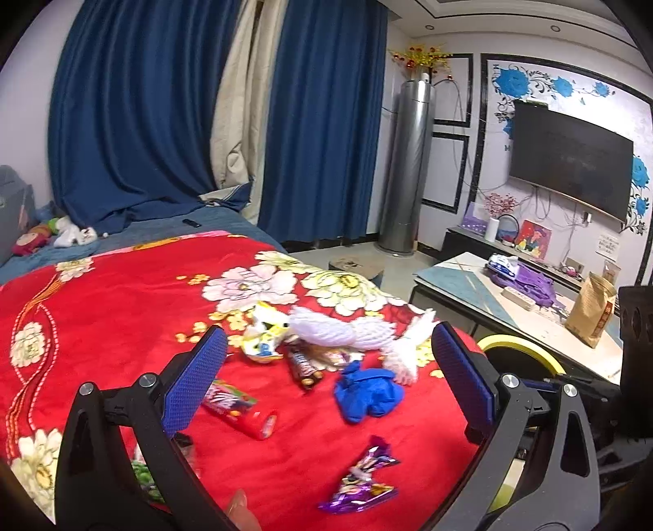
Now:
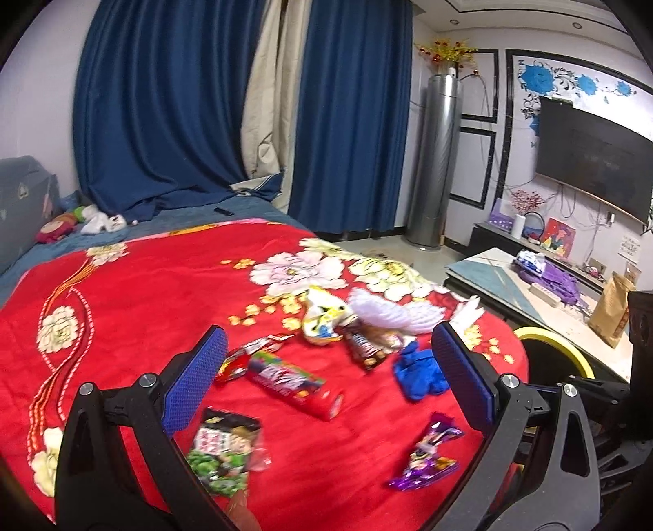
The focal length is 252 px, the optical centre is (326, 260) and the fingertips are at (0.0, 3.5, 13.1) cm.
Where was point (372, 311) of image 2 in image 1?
[307, 331]
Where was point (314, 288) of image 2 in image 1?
[261, 305]
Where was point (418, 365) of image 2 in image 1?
[358, 386]
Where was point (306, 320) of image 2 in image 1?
[247, 338]
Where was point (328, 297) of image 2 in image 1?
[274, 313]
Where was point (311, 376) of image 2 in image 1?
[244, 396]
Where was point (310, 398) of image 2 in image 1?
[242, 418]
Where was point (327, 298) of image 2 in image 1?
[274, 314]
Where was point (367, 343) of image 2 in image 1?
[306, 362]
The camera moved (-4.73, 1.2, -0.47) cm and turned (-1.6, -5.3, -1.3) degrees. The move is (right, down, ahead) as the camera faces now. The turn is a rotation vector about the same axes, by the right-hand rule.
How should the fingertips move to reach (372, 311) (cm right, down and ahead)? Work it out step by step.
In image 1: (307, 331)
Lens distortion: small
Corrected for the turn = (307, 331) rotated by (1.6, 5.3, 1.3) degrees = (329, 323)
Parallax in x = 329 − 372 = -43 px
Pixels from centre = 329 − 326 = 3 px
Depth = (focal length × move right − pixels from centre × move ahead) / parallax = (252 × (-4.73) − 3 × (-0.47)) / (-43) = (-1191.96 − (-1.41)) / (-43) = -1190.55 / (-43) = 27.7 cm
Right of the camera ≈ 5.2 cm
Down from the camera ≈ 5.8 cm
Offset = (right, down, depth) − fingertips = (5.2, 5.8, 27.7) − (0.0, 3.5, 13.1) = (5.2, 2.3, 14.6) cm
Between the fingers? no
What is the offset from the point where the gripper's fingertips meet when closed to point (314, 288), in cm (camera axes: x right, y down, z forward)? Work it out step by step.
In image 1: (261, 305)
Lens distortion: too large to triangulate
Depth by eye ≈ 38.1 cm
Right of the camera ≈ -1.8 cm
Down from the camera ≈ 4.4 cm
Offset = (right, down, depth) − fingertips = (-1.8, 4.4, 38.1) − (0.0, 3.5, 13.1) = (-1.8, 0.9, 25.0) cm
Between the fingers? no
